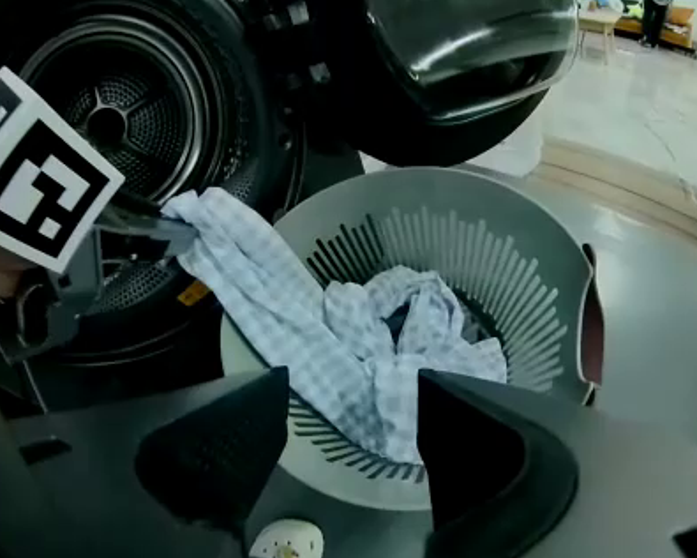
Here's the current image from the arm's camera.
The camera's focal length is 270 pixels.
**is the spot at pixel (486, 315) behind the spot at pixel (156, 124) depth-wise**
no

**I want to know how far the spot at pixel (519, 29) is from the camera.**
around 19.7cm

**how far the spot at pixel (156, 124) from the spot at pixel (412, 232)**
around 65.6cm

